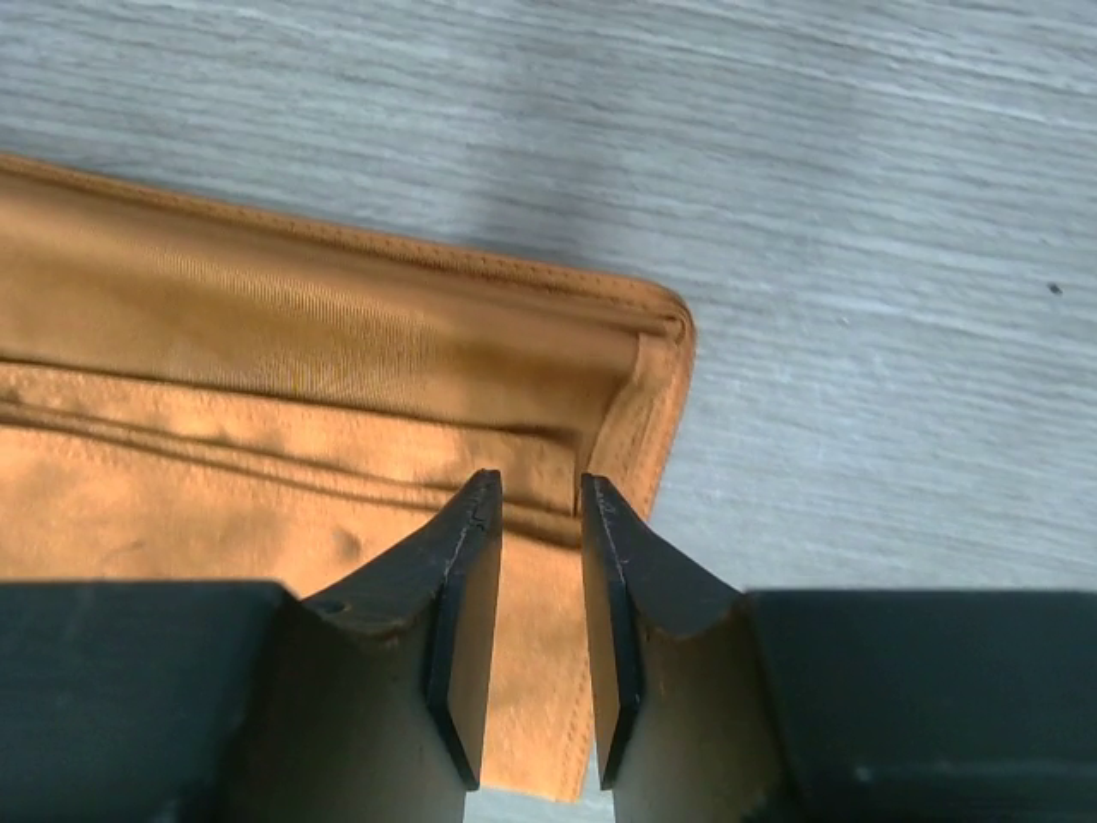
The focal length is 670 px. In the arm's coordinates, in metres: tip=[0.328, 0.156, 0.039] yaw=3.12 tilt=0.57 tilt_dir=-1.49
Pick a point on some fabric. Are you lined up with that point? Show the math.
Fabric: pixel (249, 393)
Where the gripper would land: (545, 458)
Offset right in the picture ≈ -0.075 m
Offset up in the picture ≈ 0.014 m
Picture right, in the arm's axes = (cos(yaw), sin(yaw)) = (cos(3.12), sin(3.12)) = (-1.000, 0.022)
Picture up, in the arm's axes = (-sin(yaw), cos(yaw)) = (-0.022, -1.000)
Move = offset right × picture right + offset up × picture up = -0.075 × (-1.000, 0.022) + 0.014 × (-0.022, -1.000) = (0.075, -0.016) m
Target = tip + move = (0.328, 0.156) + (0.075, -0.016) = (0.403, 0.140) m
Distance to move = √(0.075² + (-0.016)²) = 0.077 m
Lined up (within 0.02 m)? 0.077 ≥ 0.02, so no
